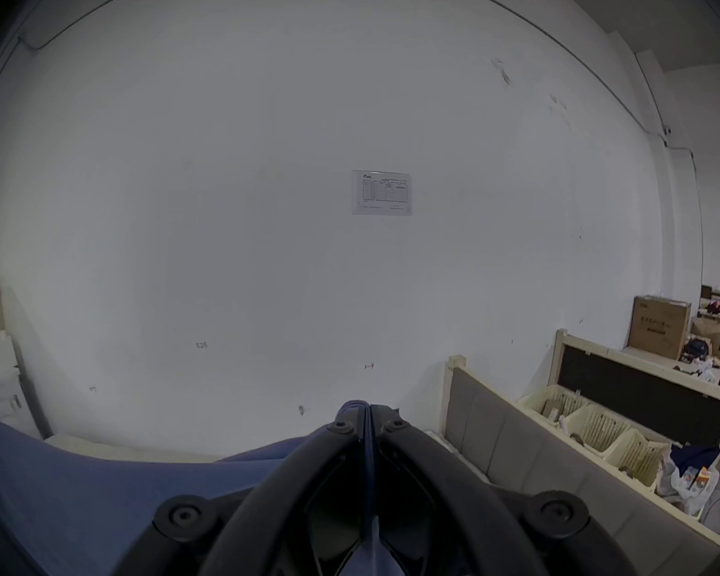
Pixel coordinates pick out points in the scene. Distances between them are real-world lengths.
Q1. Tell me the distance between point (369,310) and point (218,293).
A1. 54.1 cm.

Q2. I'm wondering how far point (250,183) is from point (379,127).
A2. 52.1 cm.

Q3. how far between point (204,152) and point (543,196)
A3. 163.3 cm.

